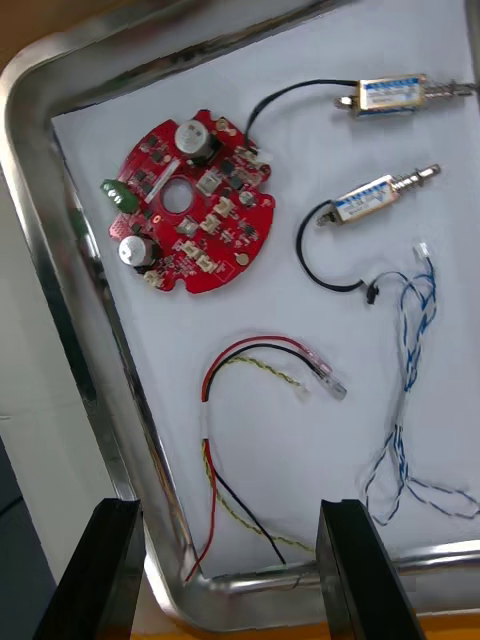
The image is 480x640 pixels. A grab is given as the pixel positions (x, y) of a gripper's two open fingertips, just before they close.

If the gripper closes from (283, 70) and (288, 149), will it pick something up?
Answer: No

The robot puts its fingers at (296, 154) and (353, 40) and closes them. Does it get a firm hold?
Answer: No

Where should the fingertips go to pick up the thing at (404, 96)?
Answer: [[374, 143], [377, 61]]

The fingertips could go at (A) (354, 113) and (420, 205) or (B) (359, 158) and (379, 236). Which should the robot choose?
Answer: B

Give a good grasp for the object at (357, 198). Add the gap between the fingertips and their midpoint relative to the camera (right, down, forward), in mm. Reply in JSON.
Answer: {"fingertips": [[349, 168], [375, 234]], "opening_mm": 36, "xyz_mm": [66, -59, 198]}

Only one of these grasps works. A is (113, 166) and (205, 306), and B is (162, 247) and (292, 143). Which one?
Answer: A

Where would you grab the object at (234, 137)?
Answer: [[165, 135], [253, 283]]

